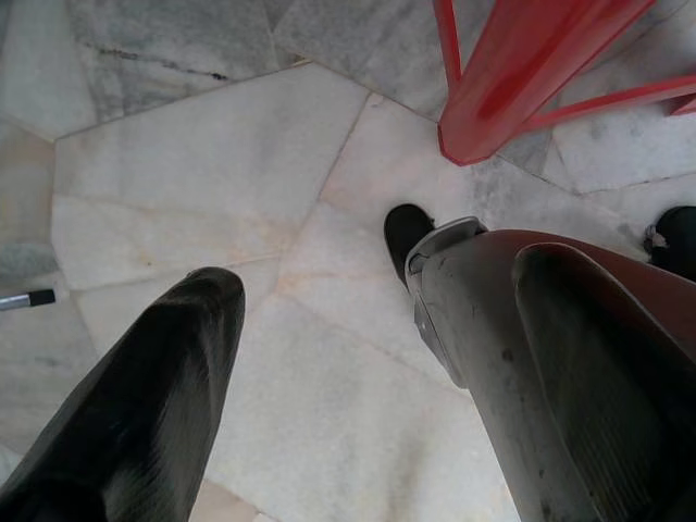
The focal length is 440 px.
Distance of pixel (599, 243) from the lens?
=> 23 inches
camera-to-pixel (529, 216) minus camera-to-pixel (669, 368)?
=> 21 inches
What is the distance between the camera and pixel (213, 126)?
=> 24 inches
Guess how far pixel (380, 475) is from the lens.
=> 25 inches
